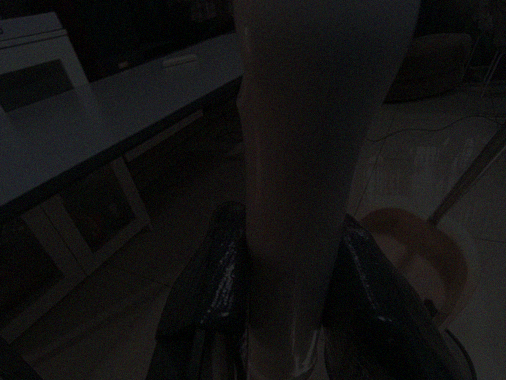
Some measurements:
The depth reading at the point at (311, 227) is 0.062 meters.
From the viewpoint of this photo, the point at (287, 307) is 0.072 meters away.
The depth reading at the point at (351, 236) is 0.074 meters.
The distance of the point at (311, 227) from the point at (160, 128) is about 0.529 meters.
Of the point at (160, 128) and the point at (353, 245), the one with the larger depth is the point at (160, 128).
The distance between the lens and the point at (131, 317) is 0.971 meters.
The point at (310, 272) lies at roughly 0.067 meters from the camera.
